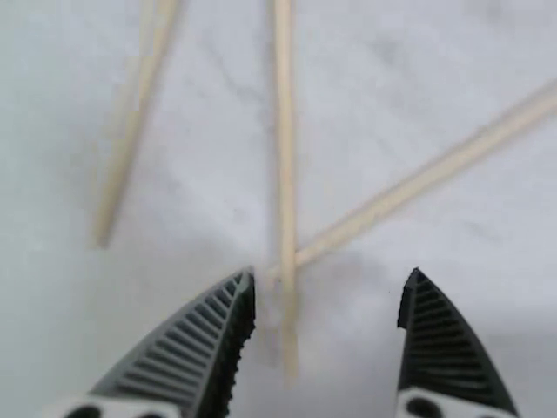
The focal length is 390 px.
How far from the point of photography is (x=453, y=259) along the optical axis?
5.67 inches

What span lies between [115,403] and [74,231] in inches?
4.80

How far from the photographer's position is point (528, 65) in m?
0.12

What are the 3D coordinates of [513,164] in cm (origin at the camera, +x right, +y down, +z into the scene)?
(7.6, -1.5, 12.8)

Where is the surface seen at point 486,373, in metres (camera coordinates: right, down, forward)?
(0.043, 0.034, 0.082)

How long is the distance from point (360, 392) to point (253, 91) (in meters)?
0.13

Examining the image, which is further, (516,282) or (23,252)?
(23,252)

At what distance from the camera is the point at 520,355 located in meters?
0.15

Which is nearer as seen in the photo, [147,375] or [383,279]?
[147,375]

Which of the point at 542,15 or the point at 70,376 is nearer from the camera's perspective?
the point at 542,15

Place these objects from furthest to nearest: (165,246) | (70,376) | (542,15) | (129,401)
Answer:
(70,376)
(165,246)
(542,15)
(129,401)

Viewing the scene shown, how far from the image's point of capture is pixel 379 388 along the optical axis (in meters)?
0.17

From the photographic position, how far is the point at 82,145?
0.17 metres

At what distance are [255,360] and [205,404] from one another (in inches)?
4.13

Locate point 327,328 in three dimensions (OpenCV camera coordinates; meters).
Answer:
(0.021, 0.051, 0.167)

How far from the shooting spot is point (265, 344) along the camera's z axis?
179 millimetres

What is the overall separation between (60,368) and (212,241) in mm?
120

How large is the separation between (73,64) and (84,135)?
0.091 ft

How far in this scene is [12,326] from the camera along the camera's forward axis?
0.20m

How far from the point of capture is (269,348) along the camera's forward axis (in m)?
0.18

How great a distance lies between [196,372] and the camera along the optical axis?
0.286ft

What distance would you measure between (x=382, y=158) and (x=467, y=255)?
4.7 cm

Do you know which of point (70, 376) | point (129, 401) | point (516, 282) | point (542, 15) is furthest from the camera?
point (70, 376)
